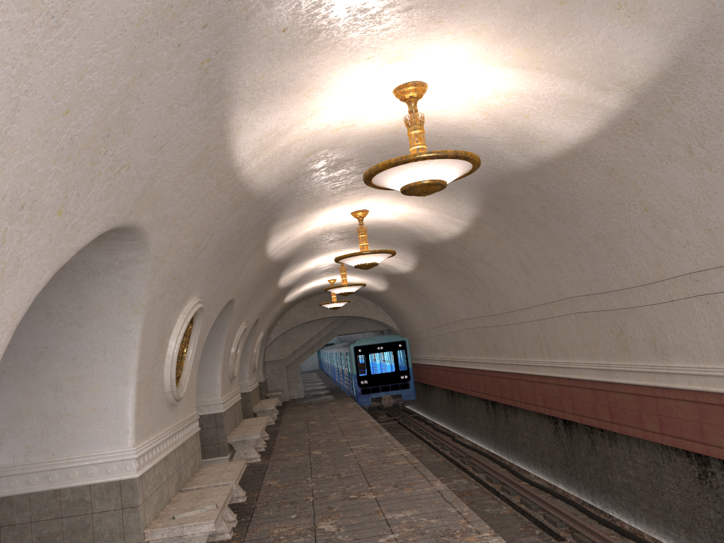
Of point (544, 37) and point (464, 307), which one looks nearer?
point (544, 37)

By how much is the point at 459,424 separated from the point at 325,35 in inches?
592

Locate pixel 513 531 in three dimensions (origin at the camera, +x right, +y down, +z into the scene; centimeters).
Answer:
(226, 387, 933)

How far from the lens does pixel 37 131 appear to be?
8.46ft

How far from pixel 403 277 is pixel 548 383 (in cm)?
657

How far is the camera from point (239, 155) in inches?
202

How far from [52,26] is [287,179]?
457cm

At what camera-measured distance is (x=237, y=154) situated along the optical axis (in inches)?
200

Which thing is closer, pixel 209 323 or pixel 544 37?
pixel 544 37

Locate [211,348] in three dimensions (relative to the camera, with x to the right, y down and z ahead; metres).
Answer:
(-2.72, 1.40, 11.34)

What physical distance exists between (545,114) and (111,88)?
4058 millimetres

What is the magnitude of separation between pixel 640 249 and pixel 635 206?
2.16ft

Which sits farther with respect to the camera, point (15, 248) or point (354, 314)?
point (354, 314)

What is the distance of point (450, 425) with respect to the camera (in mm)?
18758

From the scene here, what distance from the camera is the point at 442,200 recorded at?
919 cm

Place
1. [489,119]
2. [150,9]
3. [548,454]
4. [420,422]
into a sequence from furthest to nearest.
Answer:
[420,422]
[548,454]
[489,119]
[150,9]

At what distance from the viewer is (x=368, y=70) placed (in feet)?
16.0

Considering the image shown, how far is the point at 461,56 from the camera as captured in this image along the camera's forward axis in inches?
194

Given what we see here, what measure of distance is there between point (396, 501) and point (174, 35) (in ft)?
19.6

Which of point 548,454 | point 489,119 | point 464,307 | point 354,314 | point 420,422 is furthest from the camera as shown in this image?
point 354,314

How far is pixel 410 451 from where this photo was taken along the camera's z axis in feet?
55.8

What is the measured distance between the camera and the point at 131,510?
5.40m

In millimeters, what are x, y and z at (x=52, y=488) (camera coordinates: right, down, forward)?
(-2636, 1847, 5343)
